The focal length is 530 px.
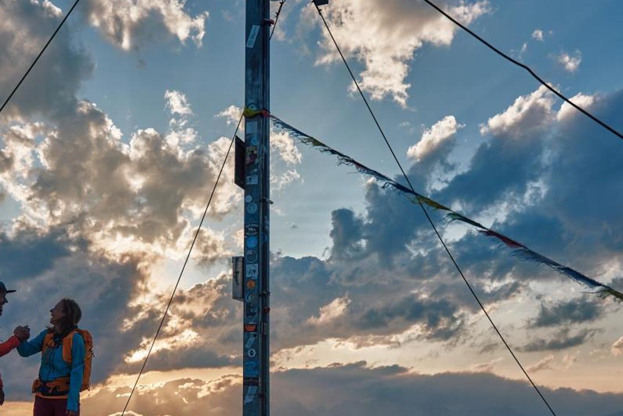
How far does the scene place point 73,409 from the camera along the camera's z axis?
8.91 m

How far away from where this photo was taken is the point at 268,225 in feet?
30.4

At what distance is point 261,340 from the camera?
8629mm

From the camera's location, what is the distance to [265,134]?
9602 mm

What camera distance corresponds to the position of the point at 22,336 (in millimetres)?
8872

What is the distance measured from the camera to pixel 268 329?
8.84m

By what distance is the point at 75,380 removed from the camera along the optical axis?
9042mm

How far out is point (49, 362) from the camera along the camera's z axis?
921cm
